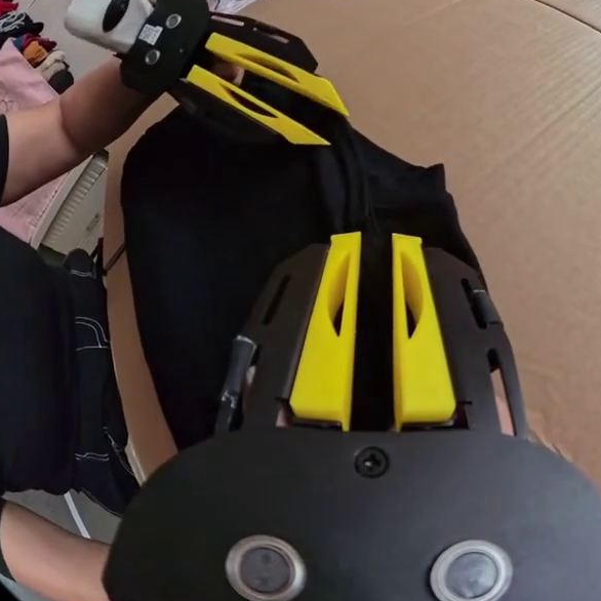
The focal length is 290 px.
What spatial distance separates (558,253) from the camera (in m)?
0.179

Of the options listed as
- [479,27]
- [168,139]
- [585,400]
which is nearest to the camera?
[585,400]

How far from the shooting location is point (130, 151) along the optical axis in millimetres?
486

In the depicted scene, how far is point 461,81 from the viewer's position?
245 millimetres

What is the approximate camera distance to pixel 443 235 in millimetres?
214

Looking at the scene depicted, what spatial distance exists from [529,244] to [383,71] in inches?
12.22

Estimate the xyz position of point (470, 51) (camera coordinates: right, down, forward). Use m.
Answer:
(0.215, -0.335, 0.243)

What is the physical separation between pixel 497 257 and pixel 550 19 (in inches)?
17.53

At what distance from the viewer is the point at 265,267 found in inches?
11.57

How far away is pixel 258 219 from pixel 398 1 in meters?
0.510

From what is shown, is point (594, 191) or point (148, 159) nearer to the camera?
point (594, 191)

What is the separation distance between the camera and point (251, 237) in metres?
0.313

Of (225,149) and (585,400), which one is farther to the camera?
(225,149)

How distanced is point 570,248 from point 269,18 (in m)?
0.805

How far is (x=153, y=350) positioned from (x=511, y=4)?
767 millimetres

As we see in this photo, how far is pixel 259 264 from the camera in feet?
0.981

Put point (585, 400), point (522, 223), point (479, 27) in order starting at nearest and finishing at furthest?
point (585, 400) → point (522, 223) → point (479, 27)

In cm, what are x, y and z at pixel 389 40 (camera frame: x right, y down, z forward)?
(11.6, -40.1, 31.1)

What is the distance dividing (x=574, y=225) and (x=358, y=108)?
0.952 ft

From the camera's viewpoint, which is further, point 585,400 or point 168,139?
point 168,139

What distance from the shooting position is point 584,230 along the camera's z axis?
6.56 inches

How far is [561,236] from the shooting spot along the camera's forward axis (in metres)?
0.178

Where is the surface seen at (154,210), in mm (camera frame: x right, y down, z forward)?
(-226, -121, 401)
